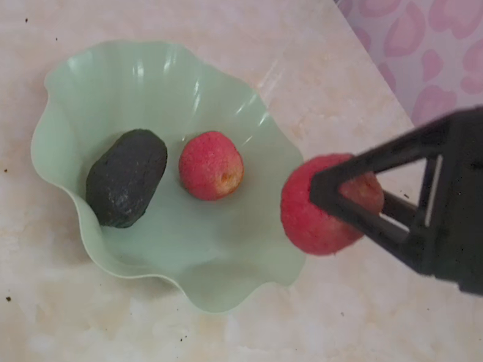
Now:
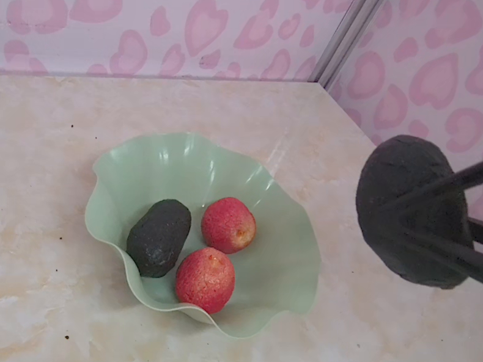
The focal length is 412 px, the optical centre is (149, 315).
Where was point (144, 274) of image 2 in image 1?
[106, 224]
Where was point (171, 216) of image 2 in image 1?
[142, 152]
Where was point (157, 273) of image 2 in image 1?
[122, 223]
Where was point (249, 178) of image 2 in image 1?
[240, 108]
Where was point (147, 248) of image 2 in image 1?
[110, 193]
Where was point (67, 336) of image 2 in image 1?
[9, 297]
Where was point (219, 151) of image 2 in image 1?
[206, 69]
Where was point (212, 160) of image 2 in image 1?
[197, 81]
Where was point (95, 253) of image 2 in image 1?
[48, 192]
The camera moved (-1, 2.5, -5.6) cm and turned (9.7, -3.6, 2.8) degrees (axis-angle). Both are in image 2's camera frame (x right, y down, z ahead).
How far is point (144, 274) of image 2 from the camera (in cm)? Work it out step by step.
Same point in image 1: (106, 224)
Lens distortion: small, but non-square pixels can throw off triangulation
Depth by eye ~ 37.4 cm
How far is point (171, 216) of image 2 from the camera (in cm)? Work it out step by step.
Same point in image 1: (142, 152)
Lens distortion: small, but non-square pixels can throw off triangulation
Depth by eye ~ 38.4 cm
